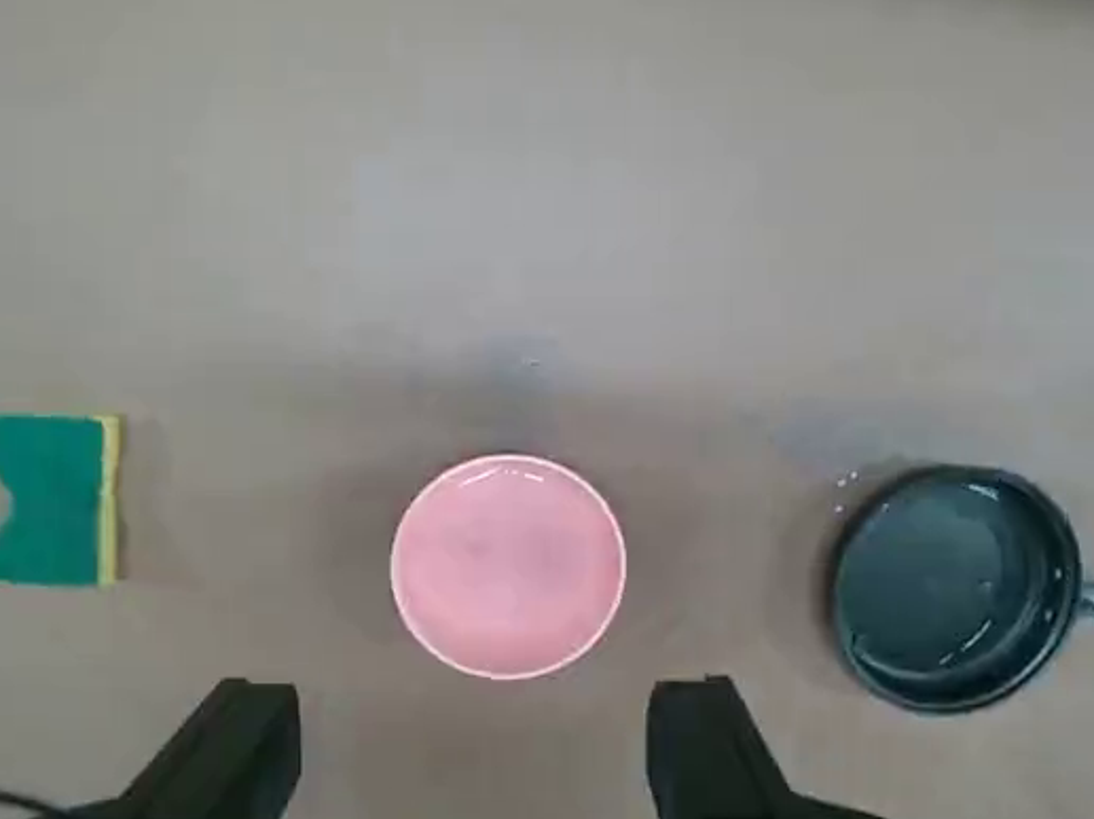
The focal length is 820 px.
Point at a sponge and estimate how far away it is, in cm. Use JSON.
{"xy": [51, 498], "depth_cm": 49.6}
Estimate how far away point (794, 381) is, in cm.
51.1
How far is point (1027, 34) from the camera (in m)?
0.481
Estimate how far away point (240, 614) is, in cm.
52.0
